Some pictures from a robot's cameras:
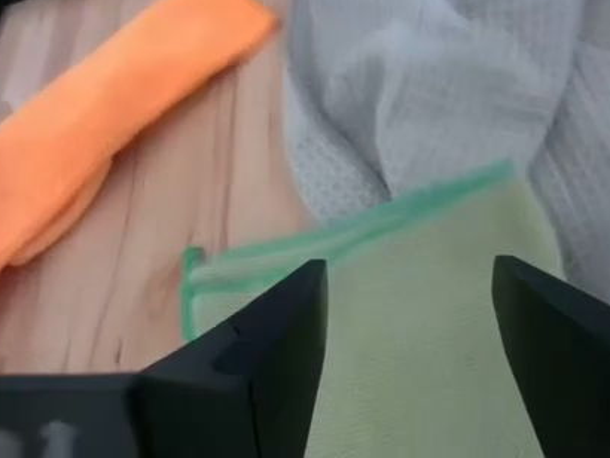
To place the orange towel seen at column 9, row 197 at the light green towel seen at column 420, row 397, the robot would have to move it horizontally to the right in the image.
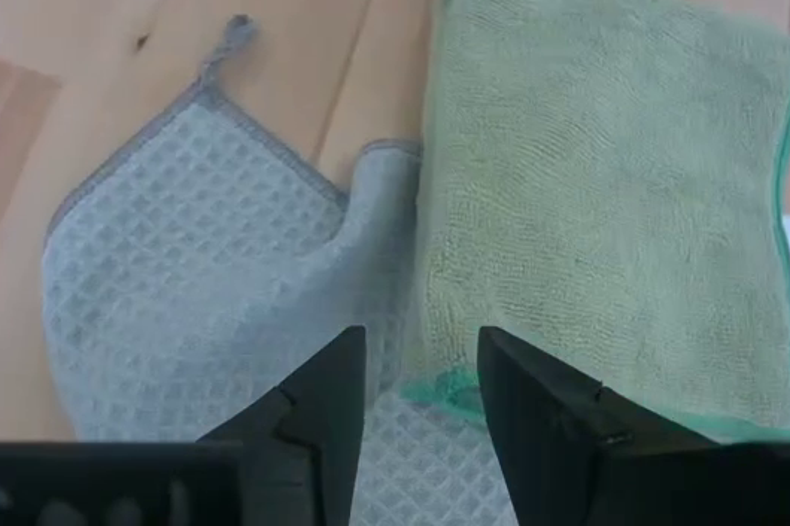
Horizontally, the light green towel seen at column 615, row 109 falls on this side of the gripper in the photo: right
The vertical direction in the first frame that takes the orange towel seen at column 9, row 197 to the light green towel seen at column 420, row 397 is down.
